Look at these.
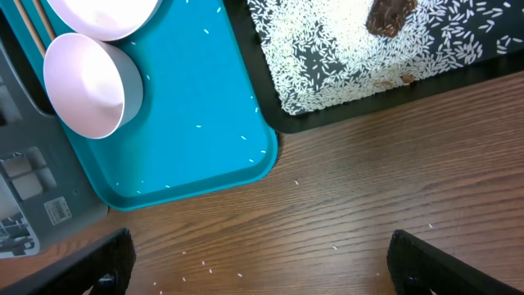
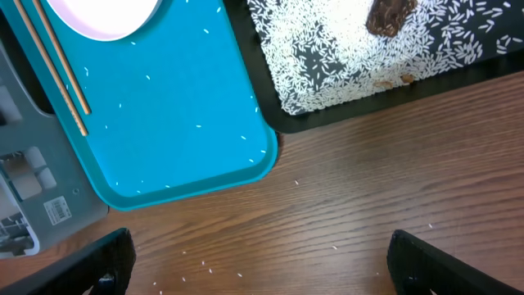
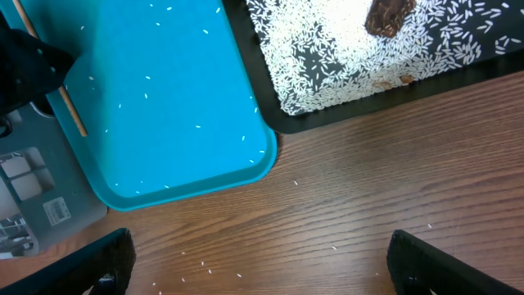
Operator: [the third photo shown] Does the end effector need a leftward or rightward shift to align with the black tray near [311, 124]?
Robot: Right
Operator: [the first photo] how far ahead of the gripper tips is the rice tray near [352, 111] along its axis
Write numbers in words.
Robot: Eighteen centimetres
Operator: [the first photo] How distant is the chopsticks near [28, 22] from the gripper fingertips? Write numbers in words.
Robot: Forty-five centimetres
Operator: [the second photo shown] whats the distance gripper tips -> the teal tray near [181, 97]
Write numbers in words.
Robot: Twenty-six centimetres
